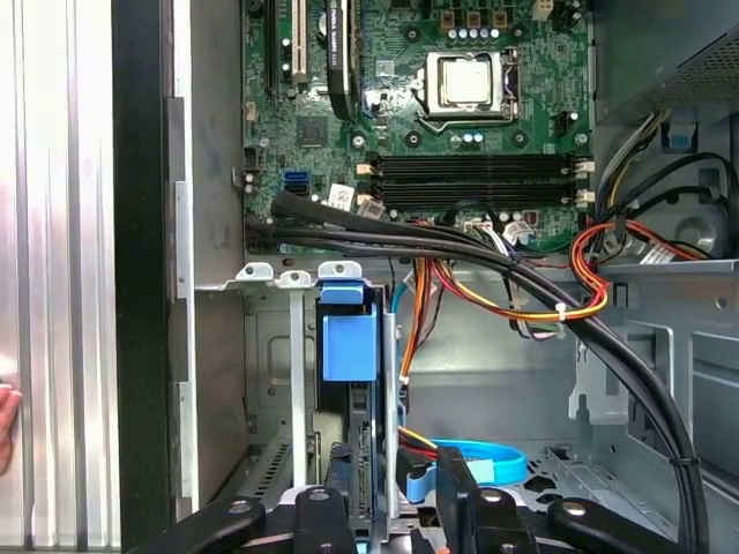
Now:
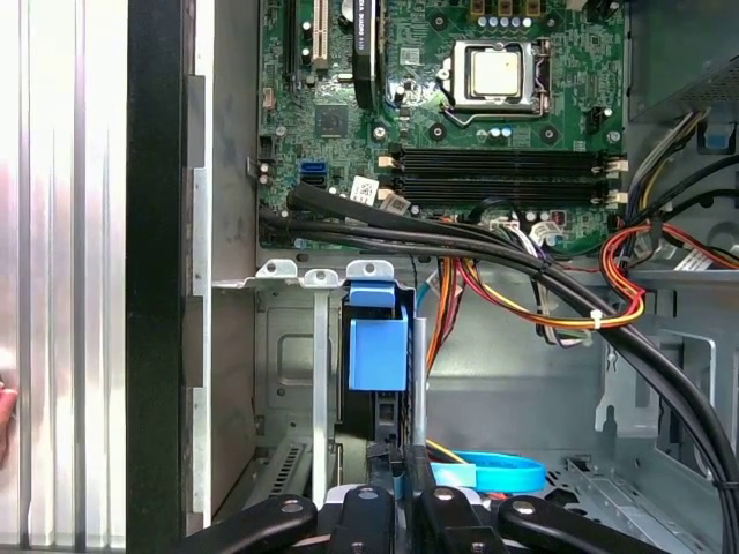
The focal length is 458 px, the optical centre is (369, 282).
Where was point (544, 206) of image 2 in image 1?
[516, 206]
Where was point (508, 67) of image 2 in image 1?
[479, 76]
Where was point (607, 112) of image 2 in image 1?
[574, 116]
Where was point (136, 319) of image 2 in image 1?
[126, 320]
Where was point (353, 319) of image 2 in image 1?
[326, 315]
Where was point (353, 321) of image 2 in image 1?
[326, 317]
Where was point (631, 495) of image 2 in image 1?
[606, 480]
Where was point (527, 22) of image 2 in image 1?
[494, 33]
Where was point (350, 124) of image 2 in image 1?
[330, 133]
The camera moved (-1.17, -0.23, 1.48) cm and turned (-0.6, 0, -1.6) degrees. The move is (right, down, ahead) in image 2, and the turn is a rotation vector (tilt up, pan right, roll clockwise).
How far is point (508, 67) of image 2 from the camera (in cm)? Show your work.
In image 1: (479, 76)
Lens distortion: small
With the camera's turn undone = (479, 76) rotated by (0.6, 0, 1.6) degrees = (485, 73)
Parallax in x = 485 − 508 = -23 px
Pixels from centre = 485 − 369 = 116 px
Depth = (focal length × move right − pixels from centre × move ahead) ÷ parallax = (458 × (-1.17) − 116 × 1.48) ÷ (-23) = (-535.86 − 171.68) ÷ (-23) = -707.54 ÷ (-23) = 30.8 cm
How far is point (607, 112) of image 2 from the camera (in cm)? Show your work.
In image 1: (574, 116)
Lens distortion: small
With the camera's turn undone = (574, 116) rotated by (0.6, 0, 1.6) degrees = (579, 116)
Parallax in x = 579 − 607 = -28 px
Pixels from centre = 579 − 369 = 210 px
Depth = (focal length × move right − pixels from centre × move ahead) ÷ parallax = (458 × (-1.17) − 210 × 1.48) ÷ (-28) = (-535.86 − 310.8) ÷ (-28) = -846.66 ÷ (-28) = 30.2 cm
